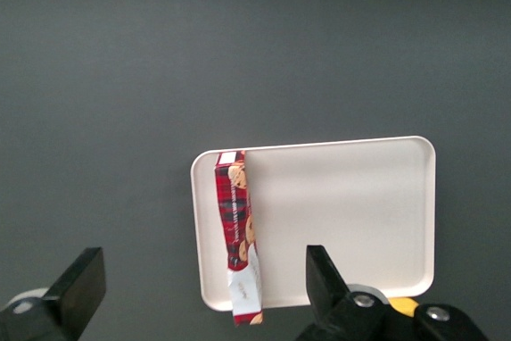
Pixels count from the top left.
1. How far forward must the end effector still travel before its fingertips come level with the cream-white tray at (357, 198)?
14.1 in
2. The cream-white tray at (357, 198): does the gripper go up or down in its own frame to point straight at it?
down
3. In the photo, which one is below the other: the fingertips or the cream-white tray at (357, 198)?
the fingertips
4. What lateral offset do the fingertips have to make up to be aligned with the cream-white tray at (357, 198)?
right by 8.4 in
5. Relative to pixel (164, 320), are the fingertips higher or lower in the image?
higher
